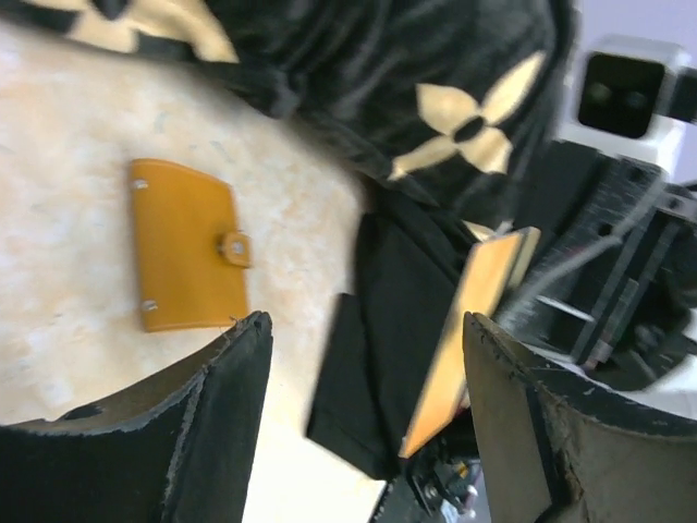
| the spot at pixel (209, 53) distance from lens | 12.3 in |
| depth to the spot at pixel (145, 165) | 11.2 in |
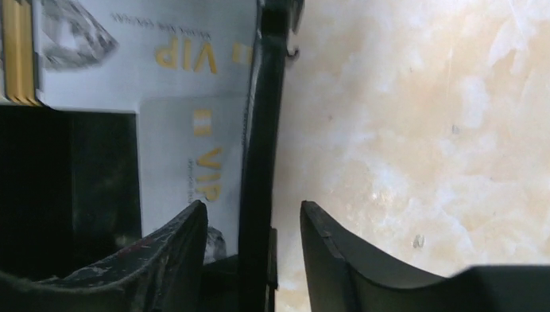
| the spot at pixel (105, 238) distance from lens | 7.3 in |
| depth to the spot at pixel (548, 187) | 7.1 in |
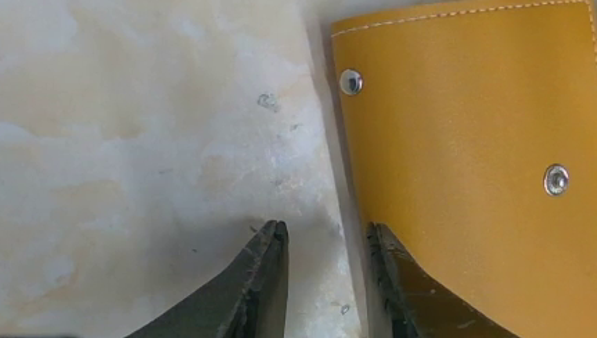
| the spot at pixel (420, 191) distance from lens | 6.0 in |
| depth to the spot at pixel (17, 159) | 5.2 in |
